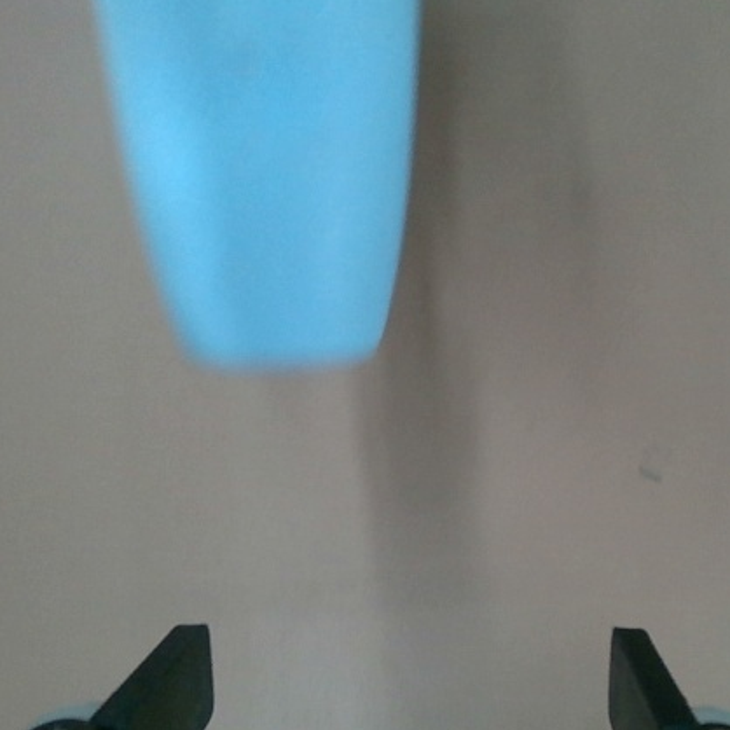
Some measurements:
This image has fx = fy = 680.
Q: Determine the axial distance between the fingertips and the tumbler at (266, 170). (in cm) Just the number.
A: 5.2
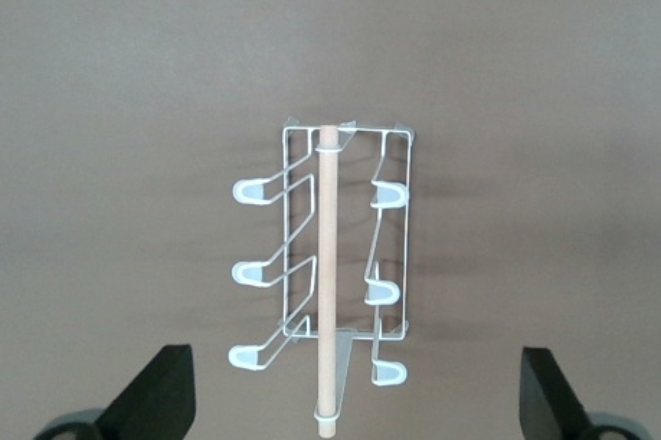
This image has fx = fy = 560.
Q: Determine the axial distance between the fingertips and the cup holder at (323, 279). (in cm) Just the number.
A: 25.6
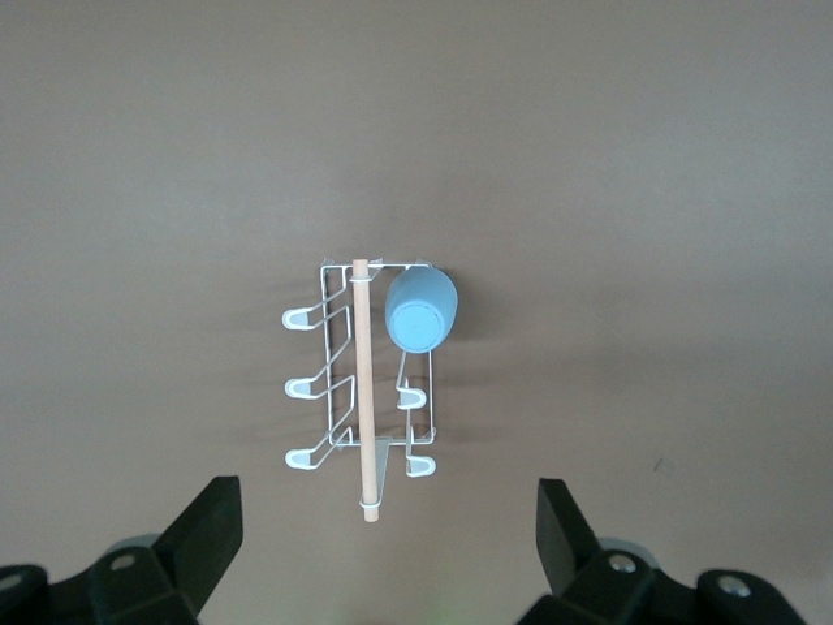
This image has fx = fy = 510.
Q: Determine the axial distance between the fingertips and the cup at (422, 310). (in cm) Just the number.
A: 30.5
